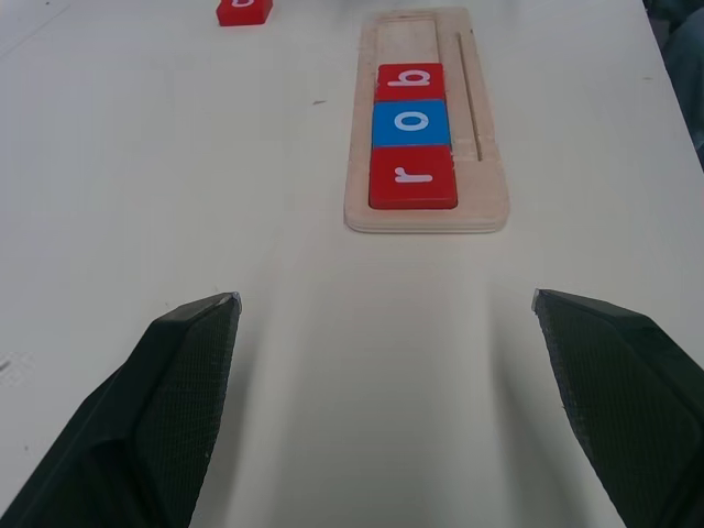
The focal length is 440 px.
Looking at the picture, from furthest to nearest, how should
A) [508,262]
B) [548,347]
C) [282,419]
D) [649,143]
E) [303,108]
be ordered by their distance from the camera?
[303,108] → [649,143] → [508,262] → [282,419] → [548,347]

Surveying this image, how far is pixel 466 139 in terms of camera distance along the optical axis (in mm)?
182

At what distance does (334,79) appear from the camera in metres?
0.227

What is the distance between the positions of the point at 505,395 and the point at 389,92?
0.140m

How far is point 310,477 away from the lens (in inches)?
4.50

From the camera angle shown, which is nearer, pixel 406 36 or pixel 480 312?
pixel 480 312

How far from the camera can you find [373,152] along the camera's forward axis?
0.175 m

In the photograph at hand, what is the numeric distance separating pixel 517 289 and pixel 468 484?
63 millimetres

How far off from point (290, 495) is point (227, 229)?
0.100 metres

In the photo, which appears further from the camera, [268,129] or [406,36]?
[406,36]

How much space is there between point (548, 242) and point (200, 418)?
127mm

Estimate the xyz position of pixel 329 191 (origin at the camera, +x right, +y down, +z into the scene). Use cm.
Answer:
(-0.9, -2.9, 17.8)

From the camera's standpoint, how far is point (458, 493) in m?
0.110

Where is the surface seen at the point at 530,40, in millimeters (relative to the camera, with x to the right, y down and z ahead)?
(96, -121, 233)

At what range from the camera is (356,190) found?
16.9 centimetres

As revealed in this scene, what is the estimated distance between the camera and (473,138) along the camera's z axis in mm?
182

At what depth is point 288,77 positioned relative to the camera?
0.232 meters

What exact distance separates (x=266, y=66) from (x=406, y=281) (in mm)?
162

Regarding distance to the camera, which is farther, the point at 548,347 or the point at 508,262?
the point at 508,262

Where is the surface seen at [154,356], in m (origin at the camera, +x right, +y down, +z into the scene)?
(-0.033, 0.015, 0.071)

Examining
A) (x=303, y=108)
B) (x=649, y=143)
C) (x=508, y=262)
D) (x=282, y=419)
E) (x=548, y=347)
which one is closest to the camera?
(x=548, y=347)

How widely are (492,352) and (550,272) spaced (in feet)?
0.123

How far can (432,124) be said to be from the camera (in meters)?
0.181
